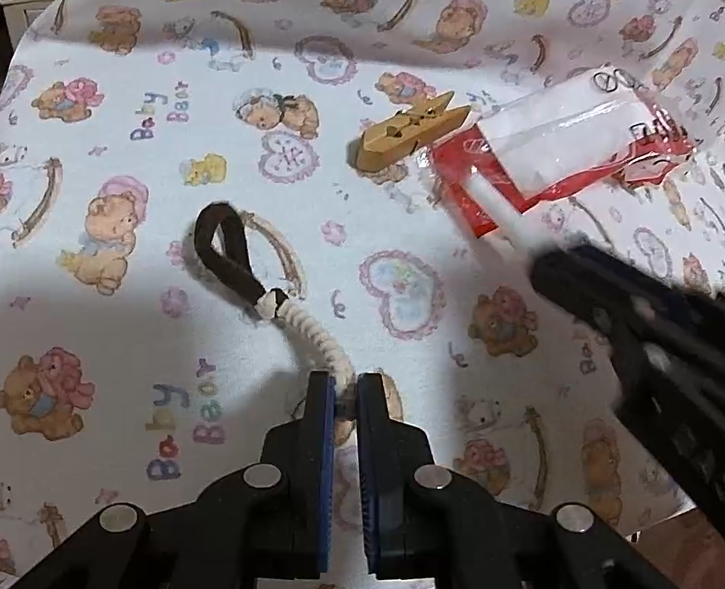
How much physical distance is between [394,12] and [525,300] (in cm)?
14.2

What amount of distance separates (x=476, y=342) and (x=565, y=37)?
17.5 cm

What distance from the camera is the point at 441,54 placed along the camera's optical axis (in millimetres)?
219

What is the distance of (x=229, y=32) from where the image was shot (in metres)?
0.195

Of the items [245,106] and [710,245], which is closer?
[245,106]

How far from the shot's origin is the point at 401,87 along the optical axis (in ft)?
0.727

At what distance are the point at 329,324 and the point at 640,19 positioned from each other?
235mm

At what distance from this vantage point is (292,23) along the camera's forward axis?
0.619 ft

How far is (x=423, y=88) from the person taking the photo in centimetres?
22.7

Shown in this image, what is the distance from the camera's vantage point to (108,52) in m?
0.179

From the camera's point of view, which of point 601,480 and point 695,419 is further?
point 601,480

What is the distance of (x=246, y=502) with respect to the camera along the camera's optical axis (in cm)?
7.2

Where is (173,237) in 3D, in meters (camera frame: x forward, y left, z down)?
(0.152, 0.066, -0.020)

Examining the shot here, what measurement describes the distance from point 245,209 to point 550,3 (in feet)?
0.591

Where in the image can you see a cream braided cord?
(312, 338)

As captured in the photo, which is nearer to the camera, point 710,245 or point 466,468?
point 466,468

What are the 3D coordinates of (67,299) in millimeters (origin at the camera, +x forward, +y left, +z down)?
(131, 97, 3)

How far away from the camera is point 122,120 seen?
16.6 centimetres
